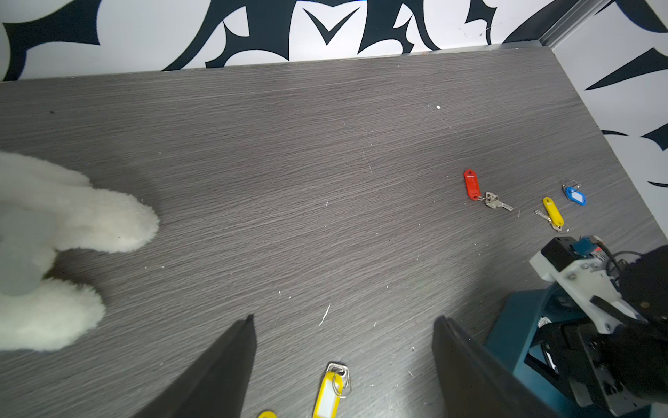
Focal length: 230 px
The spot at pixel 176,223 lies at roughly 10.2 inches from the camera.
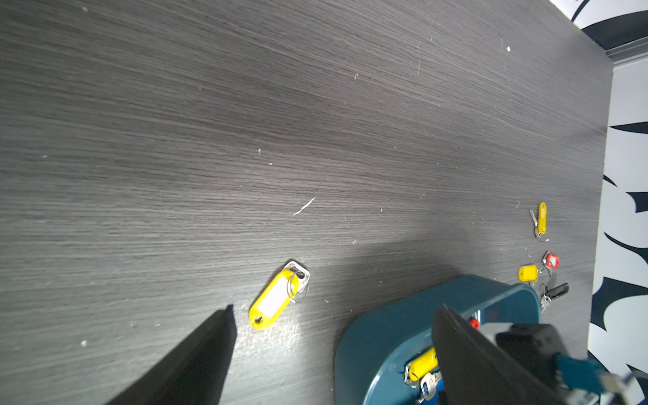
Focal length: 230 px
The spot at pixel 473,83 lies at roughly 11.5 inches from the camera.
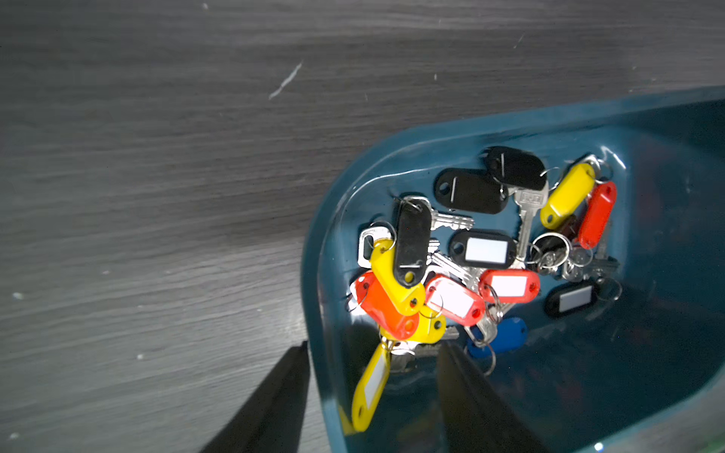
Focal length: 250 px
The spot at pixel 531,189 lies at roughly 6.2 inches from the camera.
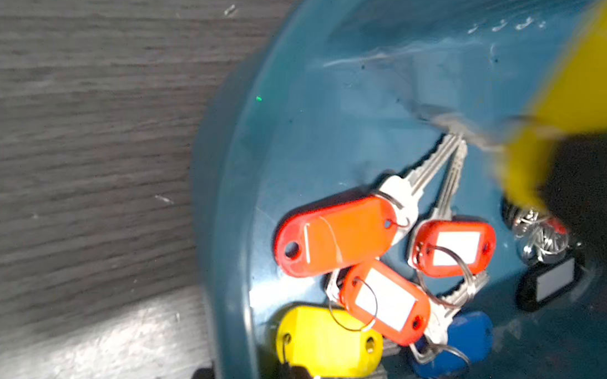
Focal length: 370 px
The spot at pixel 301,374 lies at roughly 3.5 inches from the camera.
